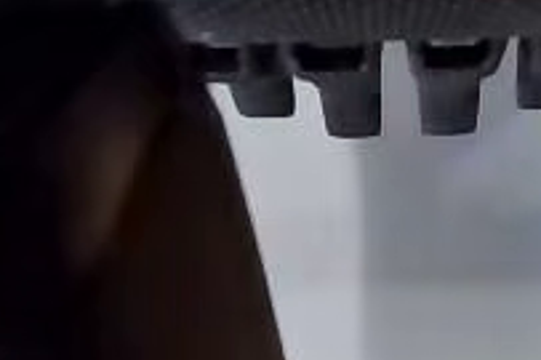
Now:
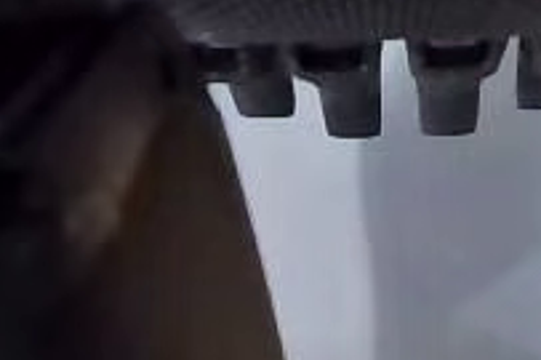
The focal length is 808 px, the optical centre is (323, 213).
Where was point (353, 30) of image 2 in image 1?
on the gripper
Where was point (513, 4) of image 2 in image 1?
on the gripper
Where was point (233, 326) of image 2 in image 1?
on the gripper
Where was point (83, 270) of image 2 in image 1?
on the gripper
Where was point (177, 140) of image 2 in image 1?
on the gripper
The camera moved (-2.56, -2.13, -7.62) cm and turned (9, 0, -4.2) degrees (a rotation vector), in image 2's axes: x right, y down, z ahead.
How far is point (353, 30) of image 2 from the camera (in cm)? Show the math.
In image 1: it moves with the camera, so can't triangulate
Estimated depth ≈ 8.4 cm
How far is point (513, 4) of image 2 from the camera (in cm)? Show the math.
In image 1: it moves with the camera, so can't triangulate
Estimated depth ≈ 7.5 cm
